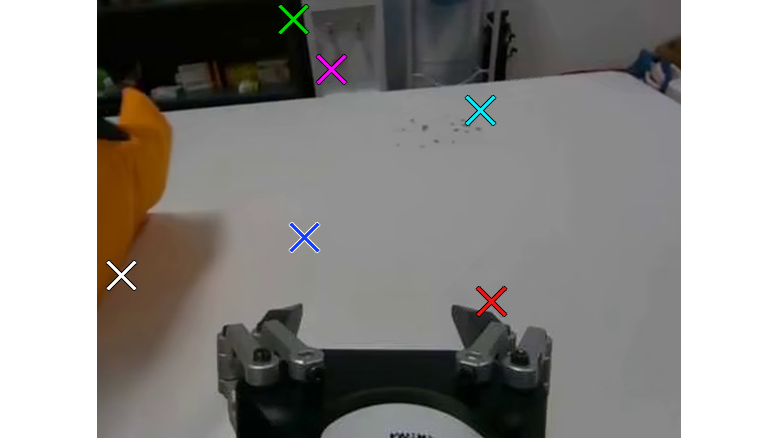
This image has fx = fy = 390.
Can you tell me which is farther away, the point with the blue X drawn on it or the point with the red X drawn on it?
the point with the blue X drawn on it
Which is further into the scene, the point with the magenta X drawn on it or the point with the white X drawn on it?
the point with the magenta X drawn on it
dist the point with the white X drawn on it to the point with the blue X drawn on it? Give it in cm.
16.7 centimeters
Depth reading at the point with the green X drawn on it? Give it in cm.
168.0 centimeters
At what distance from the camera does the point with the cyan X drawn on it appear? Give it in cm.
56.8 centimeters
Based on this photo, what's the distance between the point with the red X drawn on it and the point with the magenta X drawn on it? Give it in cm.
146.5 centimeters
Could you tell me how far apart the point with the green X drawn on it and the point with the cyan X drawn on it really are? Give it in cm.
143.4 centimeters
